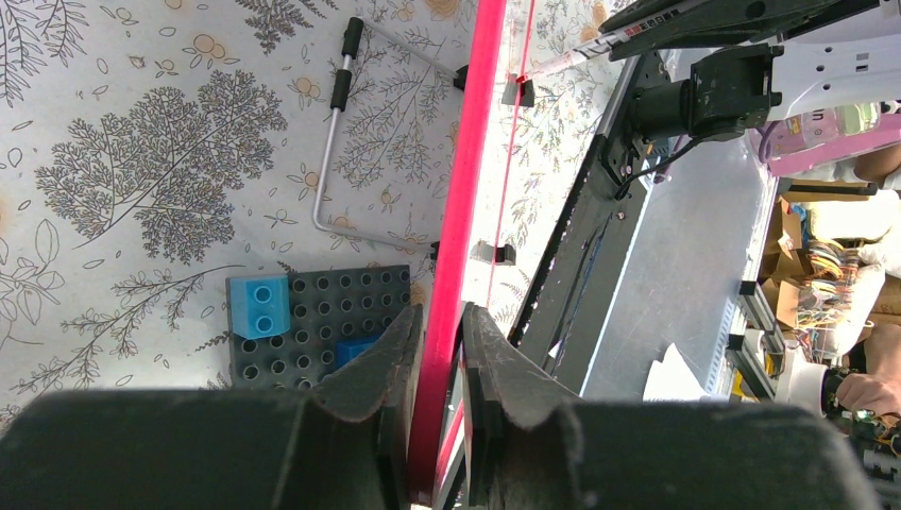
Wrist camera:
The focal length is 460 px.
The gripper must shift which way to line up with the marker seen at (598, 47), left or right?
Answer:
right
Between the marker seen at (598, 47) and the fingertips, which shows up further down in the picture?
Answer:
In the picture, the fingertips appear further down.
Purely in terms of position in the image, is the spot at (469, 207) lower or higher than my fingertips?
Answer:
In the image, the spot at (469, 207) appears higher than the fingertips.
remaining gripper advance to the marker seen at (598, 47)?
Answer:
About 18.4 cm along the axis.
